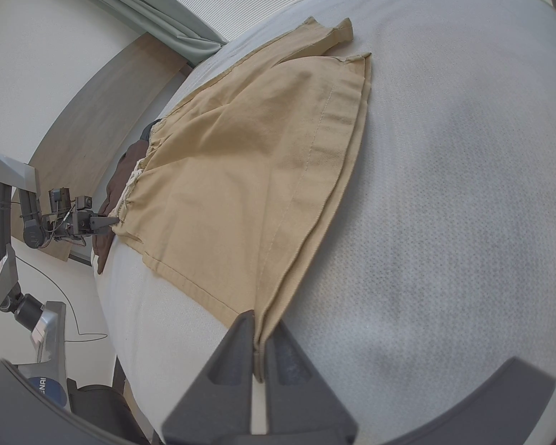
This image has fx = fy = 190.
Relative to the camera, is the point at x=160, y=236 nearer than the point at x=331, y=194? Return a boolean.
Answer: false
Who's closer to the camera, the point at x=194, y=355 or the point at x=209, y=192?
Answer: the point at x=194, y=355
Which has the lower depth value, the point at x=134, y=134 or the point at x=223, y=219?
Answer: the point at x=223, y=219
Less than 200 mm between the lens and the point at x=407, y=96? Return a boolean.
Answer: true
